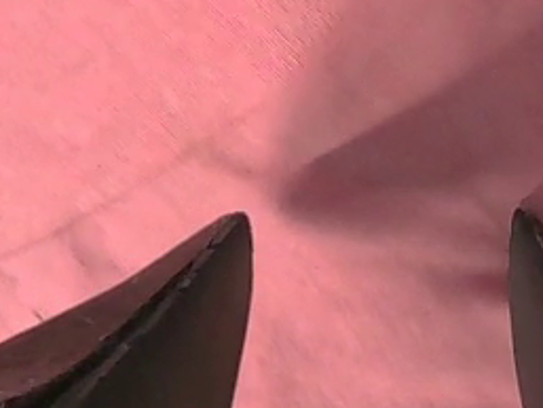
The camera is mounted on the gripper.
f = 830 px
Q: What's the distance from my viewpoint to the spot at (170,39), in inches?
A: about 6.4 in
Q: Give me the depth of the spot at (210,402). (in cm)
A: about 12.6 cm
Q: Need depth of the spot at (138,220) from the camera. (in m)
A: about 0.190 m
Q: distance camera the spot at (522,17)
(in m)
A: about 0.127 m
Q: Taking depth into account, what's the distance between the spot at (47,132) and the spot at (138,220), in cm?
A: about 2.8 cm
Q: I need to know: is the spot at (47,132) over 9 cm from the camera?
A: yes
